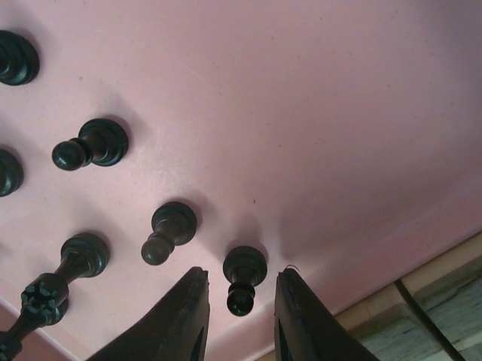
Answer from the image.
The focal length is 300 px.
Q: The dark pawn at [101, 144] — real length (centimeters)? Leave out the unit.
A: 2.2
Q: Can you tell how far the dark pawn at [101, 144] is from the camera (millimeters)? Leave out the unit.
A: 89
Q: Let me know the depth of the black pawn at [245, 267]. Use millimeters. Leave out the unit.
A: 101
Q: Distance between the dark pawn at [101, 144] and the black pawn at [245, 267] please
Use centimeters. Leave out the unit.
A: 6.1
